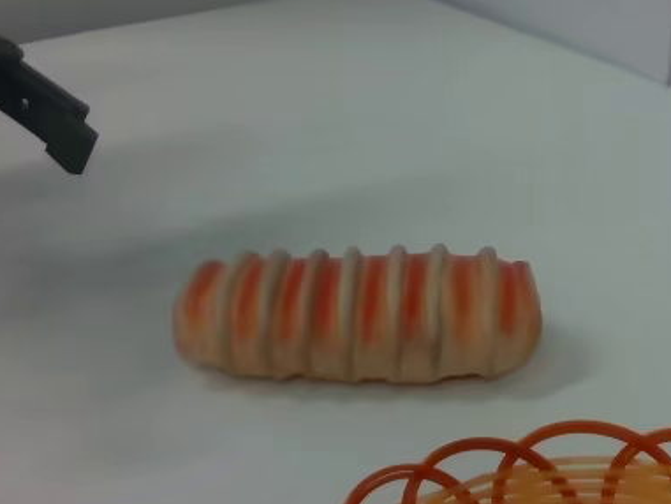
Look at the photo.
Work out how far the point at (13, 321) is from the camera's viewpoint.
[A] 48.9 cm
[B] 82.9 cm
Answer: A
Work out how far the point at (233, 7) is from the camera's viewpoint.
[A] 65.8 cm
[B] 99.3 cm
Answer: B
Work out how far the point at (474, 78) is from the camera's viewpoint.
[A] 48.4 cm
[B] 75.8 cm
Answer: B
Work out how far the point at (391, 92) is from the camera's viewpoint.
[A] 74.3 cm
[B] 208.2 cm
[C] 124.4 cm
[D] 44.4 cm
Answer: A
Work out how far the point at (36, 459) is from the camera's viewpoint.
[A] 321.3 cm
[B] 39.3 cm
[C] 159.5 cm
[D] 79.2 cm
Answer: B
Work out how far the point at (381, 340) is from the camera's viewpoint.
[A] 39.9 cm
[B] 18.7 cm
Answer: A
